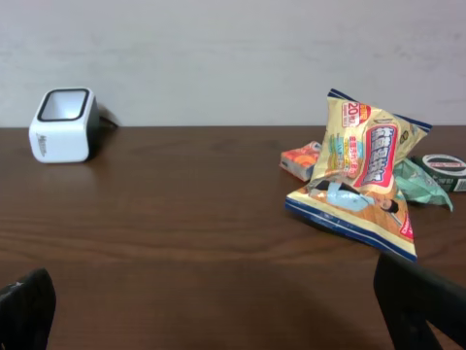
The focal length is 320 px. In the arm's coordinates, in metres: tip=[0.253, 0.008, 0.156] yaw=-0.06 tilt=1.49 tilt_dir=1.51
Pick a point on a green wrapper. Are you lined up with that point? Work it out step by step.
Green wrapper: pixel (422, 185)
Spot straight below the gripper: below the image
Gap right in the image: about 0.256 m
Gap up in the image: about 0.253 m
Image right, in the arm's axes = (cos(yaw), sin(yaw)) = (cos(-0.06), sin(-0.06)) = (0.998, -0.060)
Image up, in the arm's axes = (-sin(yaw), cos(yaw)) = (0.060, 0.998)
Move = gap right * image right + gap up * image up = 0.256 * (0.998, -0.060) + 0.253 * (0.060, 0.998) = (0.271, 0.237) m
New position = tip + move = (0.253, 0.008) + (0.271, 0.237) = (0.524, 0.245) m
Length of the move = sqrt(0.271^2 + 0.237^2) = 0.360 m
Lined up (within 0.02 m)? 0.360 >= 0.02, so no
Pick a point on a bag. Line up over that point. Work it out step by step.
Bag: pixel (367, 166)
Spot straight below the gripper: below the image
Gap right in the image: about 0.180 m
Gap up in the image: about 0.247 m
Image right, in the arm's axes = (cos(yaw), sin(yaw)) = (cos(-0.06), sin(-0.06)) = (0.998, -0.060)
Image up, in the arm's axes = (-sin(yaw), cos(yaw)) = (0.060, 0.998)
Move = gap right * image right + gap up * image up = 0.180 * (0.998, -0.060) + 0.247 * (0.060, 0.998) = (0.194, 0.236) m
New position = tip + move = (0.253, 0.008) + (0.194, 0.236) = (0.447, 0.244) m
Length of the move = sqrt(0.194^2 + 0.236^2) = 0.306 m
Lined up before the move (within 0.02 m)? 0.306 >= 0.02, so no
